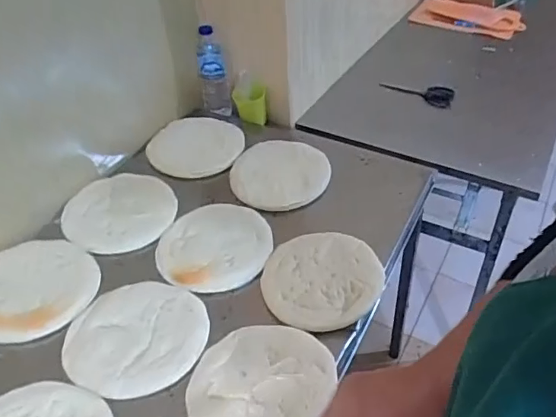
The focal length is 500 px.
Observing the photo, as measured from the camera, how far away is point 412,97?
141.2cm

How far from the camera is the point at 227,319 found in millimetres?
792

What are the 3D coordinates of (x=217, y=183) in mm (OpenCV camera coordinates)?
(-125, -53, 1069)

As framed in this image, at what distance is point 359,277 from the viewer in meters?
0.817

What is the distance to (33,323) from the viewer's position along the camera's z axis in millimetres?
803

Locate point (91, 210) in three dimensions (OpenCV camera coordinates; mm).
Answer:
(-336, 3, 955)

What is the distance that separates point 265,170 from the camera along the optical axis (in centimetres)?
102.4

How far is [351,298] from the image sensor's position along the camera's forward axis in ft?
2.602

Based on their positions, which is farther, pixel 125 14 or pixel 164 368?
pixel 125 14

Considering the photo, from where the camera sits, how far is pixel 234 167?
106.3cm

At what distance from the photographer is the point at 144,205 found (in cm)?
99.9

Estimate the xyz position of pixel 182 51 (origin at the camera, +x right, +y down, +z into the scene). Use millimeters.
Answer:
(-228, -379, 1240)

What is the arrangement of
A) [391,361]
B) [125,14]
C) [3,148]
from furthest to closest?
[391,361]
[125,14]
[3,148]

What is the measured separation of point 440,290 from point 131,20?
135.6cm

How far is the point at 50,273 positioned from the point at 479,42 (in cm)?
144.1

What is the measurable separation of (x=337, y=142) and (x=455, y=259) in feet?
2.551

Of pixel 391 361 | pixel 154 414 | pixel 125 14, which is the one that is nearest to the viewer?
pixel 154 414

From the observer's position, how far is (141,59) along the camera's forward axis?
3.995ft

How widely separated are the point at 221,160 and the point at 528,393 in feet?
3.259

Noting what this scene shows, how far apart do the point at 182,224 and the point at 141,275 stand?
11.9 centimetres

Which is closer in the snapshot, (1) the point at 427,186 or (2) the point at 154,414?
(2) the point at 154,414

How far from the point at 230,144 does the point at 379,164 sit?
341 millimetres

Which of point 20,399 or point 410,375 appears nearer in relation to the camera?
point 410,375
